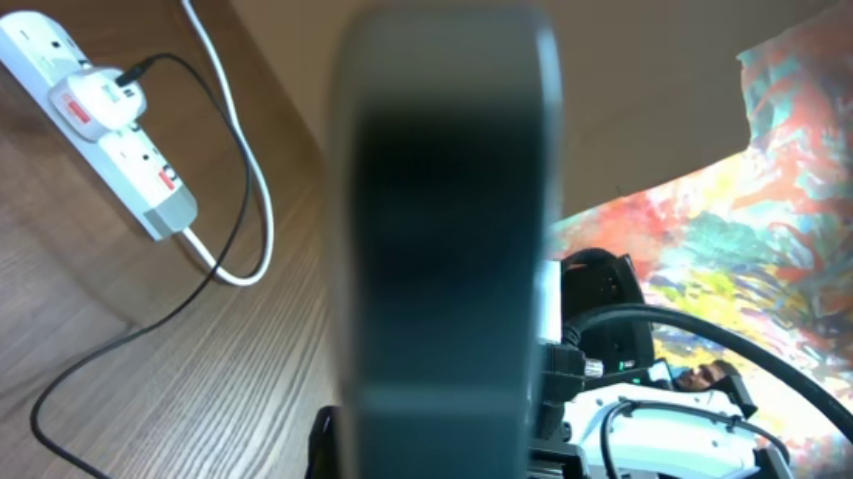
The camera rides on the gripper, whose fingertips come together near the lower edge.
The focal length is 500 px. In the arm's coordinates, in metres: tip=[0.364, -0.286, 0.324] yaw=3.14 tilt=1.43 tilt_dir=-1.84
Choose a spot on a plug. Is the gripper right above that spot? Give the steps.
Plug: pixel (99, 107)
Spot straight below the gripper: left of the image
Offset right in the image ≈ -0.056 m (measured in the arm's xy plane; from this camera angle, the point appears right of the landing spot)
Offset up in the image ≈ 0.335 m
Image right, in the arm's axes = (cos(yaw), sin(yaw)) = (cos(3.14), sin(3.14)) = (-1.000, 0.002)
Image up, in the arm's axes = (-sin(yaw), cos(yaw)) = (-0.002, -1.000)
Move = offset right · image right + offset up · image up = -0.056 · (-1.000, 0.002) + 0.335 · (-0.002, -1.000) = (0.055, -0.335) m
New position = tip + move = (0.364, -0.286) + (0.055, -0.335) = (0.419, -0.621) m
Length of the move = √(0.055² + (-0.335)²) = 0.339 m
Lined up (within 0.02 m)? 0.339 ≥ 0.02, so no
